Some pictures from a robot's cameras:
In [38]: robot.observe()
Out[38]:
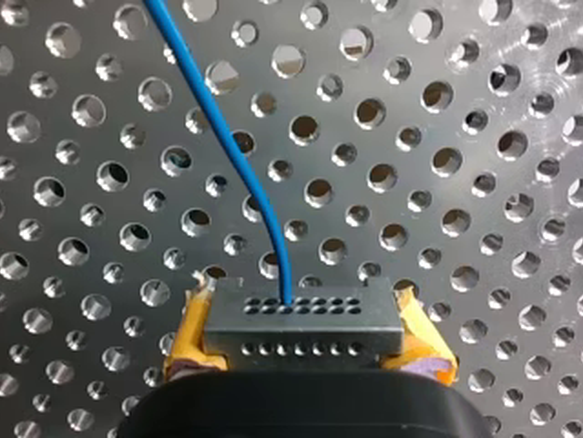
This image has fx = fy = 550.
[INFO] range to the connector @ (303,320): 110mm.
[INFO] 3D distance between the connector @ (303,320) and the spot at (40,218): 103mm.
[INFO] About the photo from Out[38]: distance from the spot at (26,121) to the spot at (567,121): 164mm.
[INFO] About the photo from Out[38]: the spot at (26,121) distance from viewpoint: 166mm.
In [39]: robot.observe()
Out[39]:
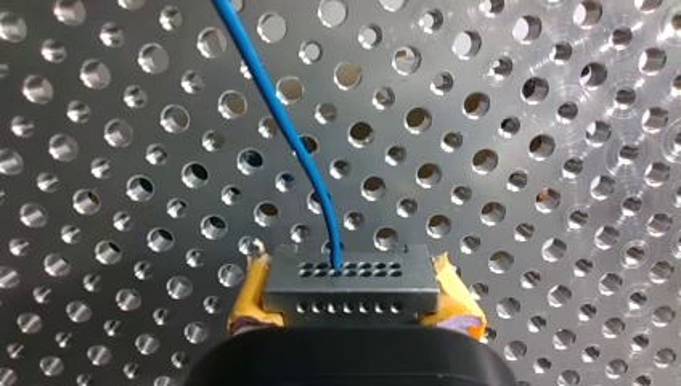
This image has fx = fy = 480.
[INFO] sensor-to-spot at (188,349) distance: 192mm.
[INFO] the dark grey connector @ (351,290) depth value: 113mm.
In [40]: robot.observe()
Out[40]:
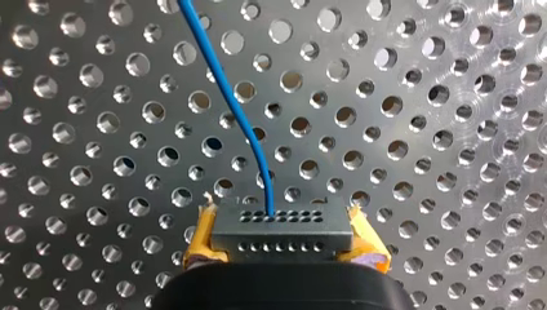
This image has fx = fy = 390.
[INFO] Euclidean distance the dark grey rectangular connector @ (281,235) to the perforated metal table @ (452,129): 104mm.
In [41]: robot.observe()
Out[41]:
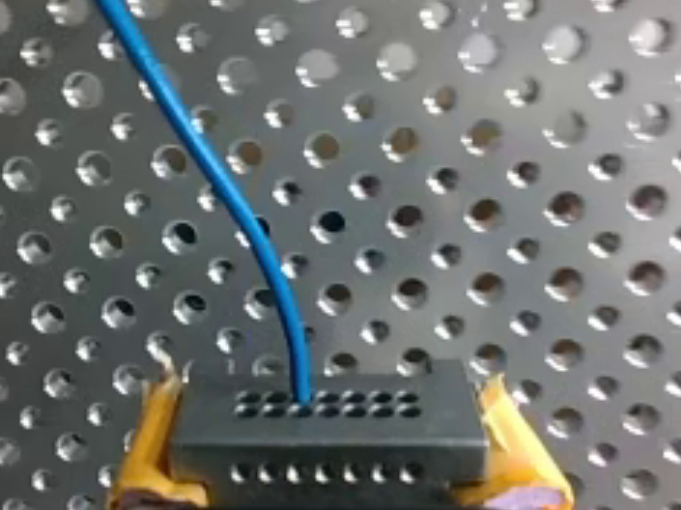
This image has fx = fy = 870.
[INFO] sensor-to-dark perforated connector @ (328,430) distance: 114mm.
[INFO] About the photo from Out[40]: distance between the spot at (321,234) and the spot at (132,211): 105mm.
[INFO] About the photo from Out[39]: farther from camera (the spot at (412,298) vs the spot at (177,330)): The spot at (177,330).
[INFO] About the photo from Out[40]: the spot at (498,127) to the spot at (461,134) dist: 17mm.
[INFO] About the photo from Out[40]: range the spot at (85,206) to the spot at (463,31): 181mm.
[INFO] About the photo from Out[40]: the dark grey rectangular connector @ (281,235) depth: 113mm.
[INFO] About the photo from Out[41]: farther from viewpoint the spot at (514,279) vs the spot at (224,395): The spot at (514,279).
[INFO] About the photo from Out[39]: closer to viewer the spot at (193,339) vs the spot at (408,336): The spot at (408,336).
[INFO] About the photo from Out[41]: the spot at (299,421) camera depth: 116mm.
